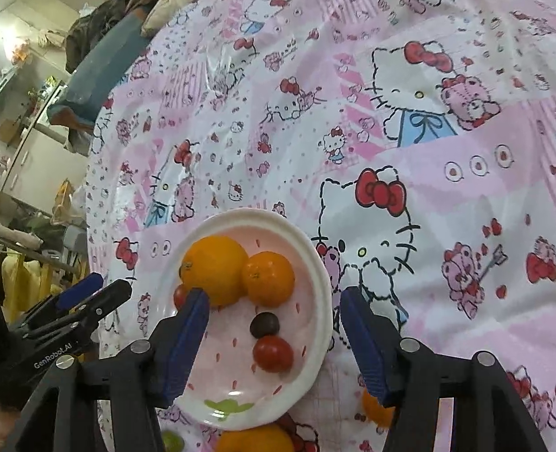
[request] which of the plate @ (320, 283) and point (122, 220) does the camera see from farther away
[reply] The farther one is point (122, 220).
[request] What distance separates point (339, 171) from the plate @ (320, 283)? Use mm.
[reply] roughly 96 mm
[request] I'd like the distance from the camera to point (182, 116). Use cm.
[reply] That's 40.8 cm.
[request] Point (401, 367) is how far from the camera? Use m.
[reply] 0.069 m from the camera.
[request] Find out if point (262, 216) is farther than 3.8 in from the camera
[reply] yep
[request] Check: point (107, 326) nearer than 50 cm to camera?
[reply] yep
